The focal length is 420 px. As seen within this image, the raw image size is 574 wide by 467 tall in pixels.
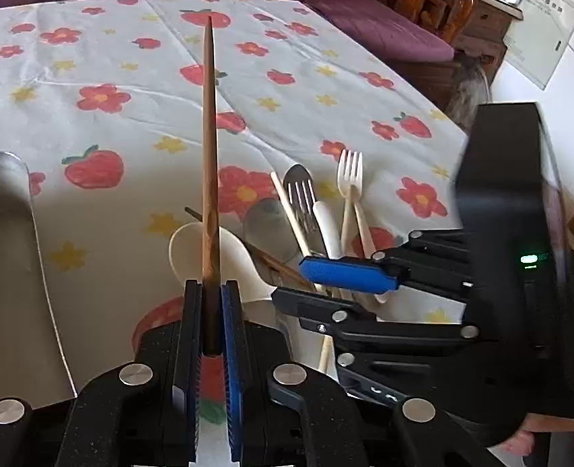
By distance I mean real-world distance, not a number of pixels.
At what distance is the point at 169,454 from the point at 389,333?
0.420ft

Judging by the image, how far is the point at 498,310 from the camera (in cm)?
12.2

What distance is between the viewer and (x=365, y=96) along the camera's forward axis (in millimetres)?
520

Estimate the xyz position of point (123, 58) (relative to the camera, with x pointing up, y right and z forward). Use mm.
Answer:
(205, -188, 427)

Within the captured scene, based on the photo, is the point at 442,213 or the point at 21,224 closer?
the point at 21,224

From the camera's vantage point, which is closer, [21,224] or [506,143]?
[506,143]

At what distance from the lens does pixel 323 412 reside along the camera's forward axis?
0.07m

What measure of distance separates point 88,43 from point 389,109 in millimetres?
396

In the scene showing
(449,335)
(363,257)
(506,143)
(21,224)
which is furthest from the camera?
(363,257)

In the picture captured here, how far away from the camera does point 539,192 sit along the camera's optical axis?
0.10 meters

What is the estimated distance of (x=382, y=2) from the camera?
1.43m

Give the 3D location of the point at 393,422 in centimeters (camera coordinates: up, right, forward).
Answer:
(-3.5, 2.1, 7.1)

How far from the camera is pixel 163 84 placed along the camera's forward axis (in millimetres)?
410

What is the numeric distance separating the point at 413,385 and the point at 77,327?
18.6 centimetres

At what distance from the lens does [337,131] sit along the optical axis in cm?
43.8

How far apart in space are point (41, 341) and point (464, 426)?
21.9 centimetres

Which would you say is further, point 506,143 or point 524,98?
point 524,98

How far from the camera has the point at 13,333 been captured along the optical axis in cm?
20.0

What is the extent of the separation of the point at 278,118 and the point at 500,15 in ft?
5.17

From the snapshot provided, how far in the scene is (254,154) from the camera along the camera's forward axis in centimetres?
37.2

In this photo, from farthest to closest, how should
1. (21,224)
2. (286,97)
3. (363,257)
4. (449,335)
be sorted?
(286,97) > (363,257) > (21,224) > (449,335)

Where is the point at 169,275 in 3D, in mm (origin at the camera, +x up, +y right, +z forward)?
(-28, -76, 265)

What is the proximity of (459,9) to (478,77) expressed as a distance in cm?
54.8
